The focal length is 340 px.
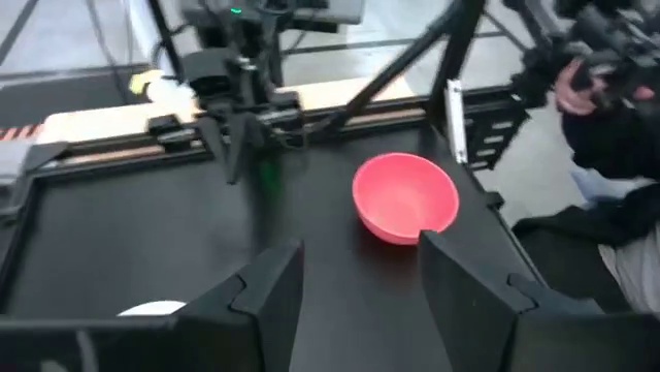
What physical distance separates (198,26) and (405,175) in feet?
1.130

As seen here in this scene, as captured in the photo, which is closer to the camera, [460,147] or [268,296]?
[268,296]

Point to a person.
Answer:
(575, 103)

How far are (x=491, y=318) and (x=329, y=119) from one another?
569 mm

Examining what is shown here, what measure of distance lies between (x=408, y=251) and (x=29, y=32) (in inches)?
114.07

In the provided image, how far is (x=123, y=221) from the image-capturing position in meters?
0.498

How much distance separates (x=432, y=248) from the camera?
9.3 centimetres

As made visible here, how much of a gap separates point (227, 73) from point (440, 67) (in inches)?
16.60

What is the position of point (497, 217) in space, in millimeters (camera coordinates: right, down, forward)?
(265, 45, 534)

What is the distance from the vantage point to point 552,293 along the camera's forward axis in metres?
0.065

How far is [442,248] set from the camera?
8.8 cm

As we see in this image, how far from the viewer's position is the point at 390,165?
0.514 m

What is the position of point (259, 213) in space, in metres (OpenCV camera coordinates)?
(-0.113, 0.037, 0.518)

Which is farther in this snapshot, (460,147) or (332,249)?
(460,147)

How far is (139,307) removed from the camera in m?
0.412

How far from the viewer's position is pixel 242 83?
15.29 inches

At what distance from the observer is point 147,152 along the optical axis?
0.568 metres

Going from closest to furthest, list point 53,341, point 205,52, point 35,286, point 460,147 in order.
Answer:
point 53,341 → point 205,52 → point 35,286 → point 460,147

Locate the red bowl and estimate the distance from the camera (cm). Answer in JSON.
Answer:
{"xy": [405, 196], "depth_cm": 53.3}
